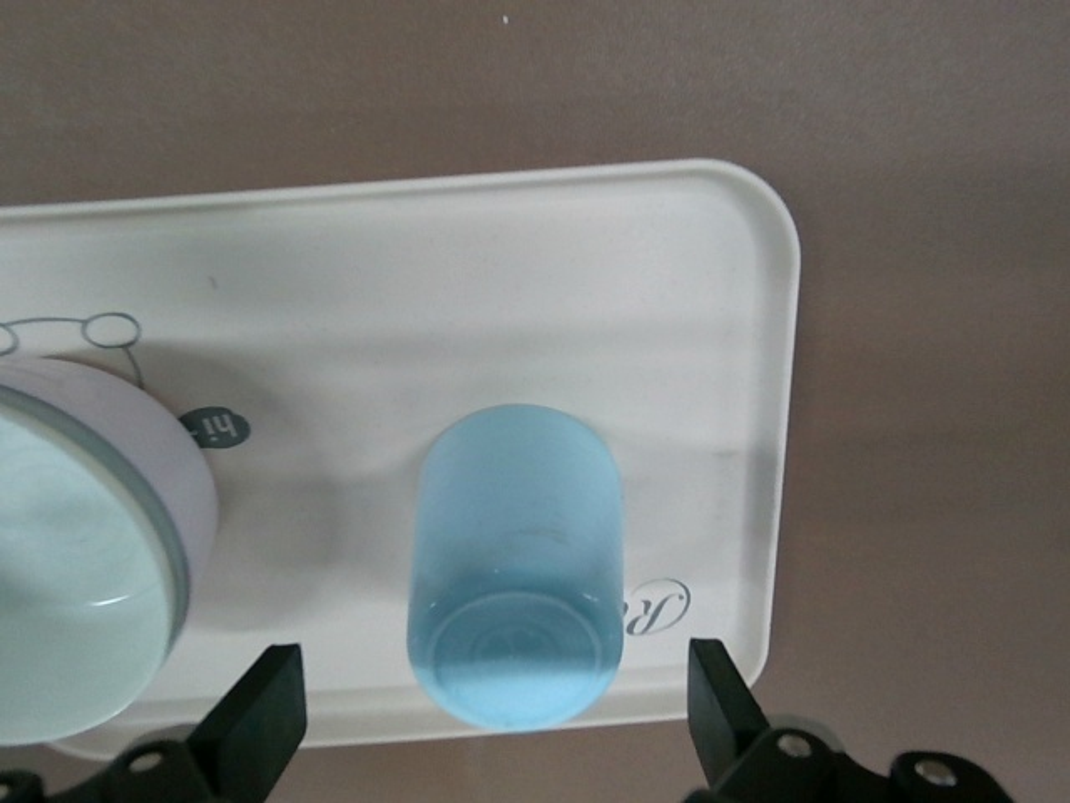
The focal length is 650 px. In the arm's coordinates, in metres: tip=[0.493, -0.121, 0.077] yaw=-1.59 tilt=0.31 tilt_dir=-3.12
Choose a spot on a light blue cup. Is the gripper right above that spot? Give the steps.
Light blue cup: pixel (517, 584)
Spot straight below the gripper: (499, 653)
Error right in the image ≈ 0.005 m
Error up in the image ≈ 0.020 m
Image right, in the arm's axes = (cos(yaw), sin(yaw)) = (cos(-1.59), sin(-1.59)) = (-0.019, -1.000)
Image up, in the arm's axes = (-sin(yaw), cos(yaw)) = (1.000, -0.019)
Move = error right × image right + error up × image up = 0.005 × (-0.019, -1.000) + 0.020 × (1.000, -0.019) = (0.020, -0.005) m
New position = tip + move = (0.493, -0.121) + (0.020, -0.005) = (0.513, -0.126) m
Distance to move = √(0.020² + (-0.005)²) = 0.021 m
Lined up (within 0.02 m)? 0.021 ≥ 0.02, so no
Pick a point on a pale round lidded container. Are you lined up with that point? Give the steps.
Pale round lidded container: pixel (76, 561)
Spot straight below the gripper: (499, 653)
Error right in the image ≈ -0.154 m
Error up in the image ≈ -0.014 m (measured in the arm's xy plane; from this camera angle, the point appears above the landing spot)
Image right, in the arm's axes = (cos(yaw), sin(yaw)) = (cos(-1.59), sin(-1.59)) = (-0.019, -1.000)
Image up, in the arm's axes = (-sin(yaw), cos(yaw)) = (1.000, -0.019)
Move = error right × image right + error up × image up = -0.154 × (-0.019, -1.000) + (-0.014) × (1.000, -0.019) = (-0.011, 0.154) m
New position = tip + move = (0.493, -0.121) + (-0.011, 0.154) = (0.482, 0.033) m
Distance to move = √((-0.011)² + 0.154²) = 0.154 m
Lined up (within 0.02 m)? 0.154 ≥ 0.02, so no
